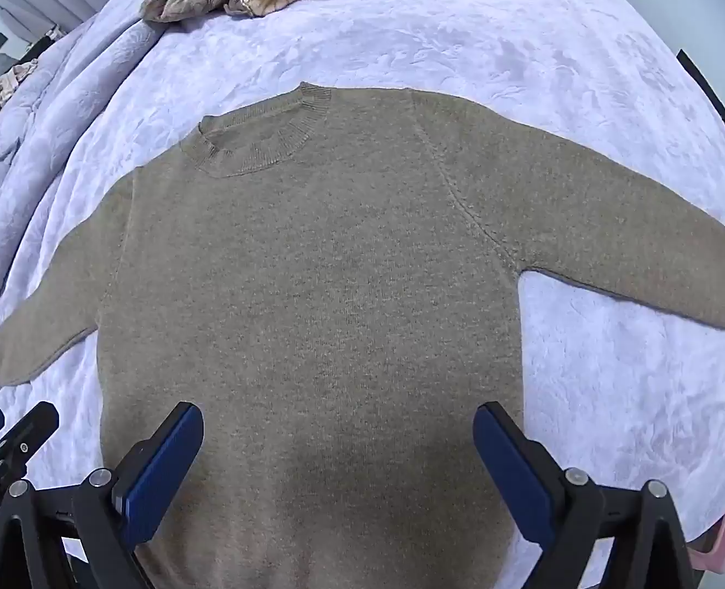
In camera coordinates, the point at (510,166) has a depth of 26.4 centimetres.
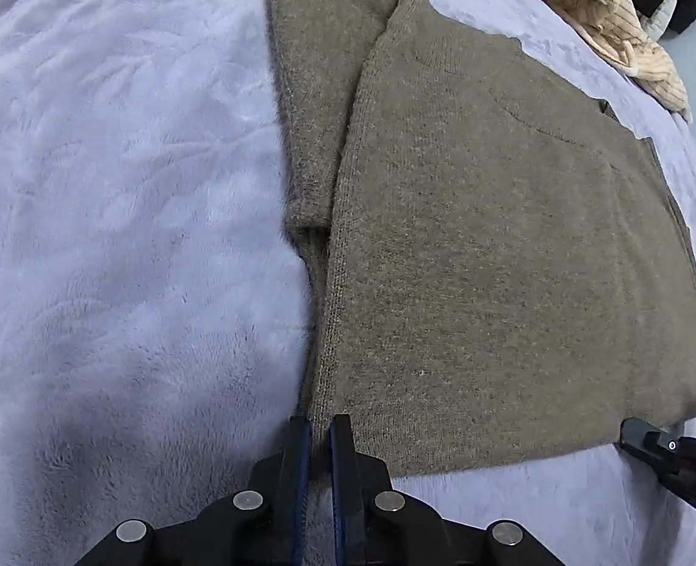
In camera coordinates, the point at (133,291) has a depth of 10.5 centimetres.
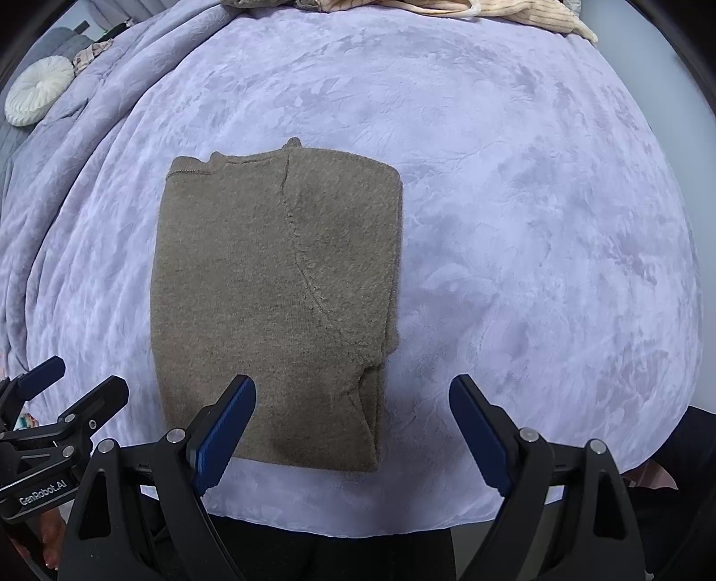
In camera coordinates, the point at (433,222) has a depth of 22.5 centimetres.
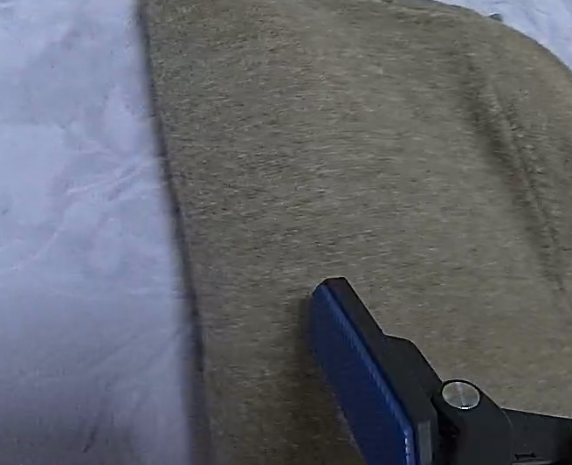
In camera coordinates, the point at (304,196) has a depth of 15.5 centimetres.
